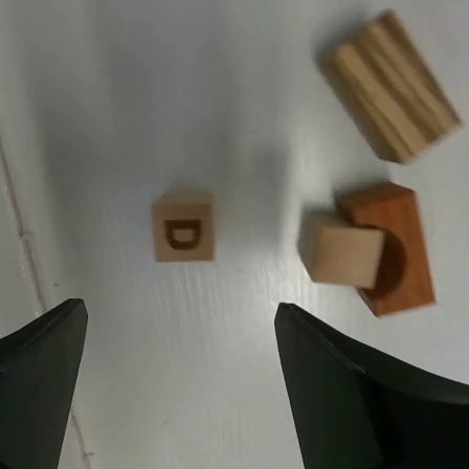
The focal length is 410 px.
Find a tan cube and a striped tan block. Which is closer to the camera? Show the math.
Tan cube: pixel (182, 219), depth ≈ 20.3 cm
Striped tan block: pixel (378, 73), depth ≈ 17.5 cm
Compare the depths: 17.5 < 20.3
Answer: striped tan block
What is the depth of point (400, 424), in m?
0.066
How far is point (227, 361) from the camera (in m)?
0.256
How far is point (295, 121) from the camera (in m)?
0.212
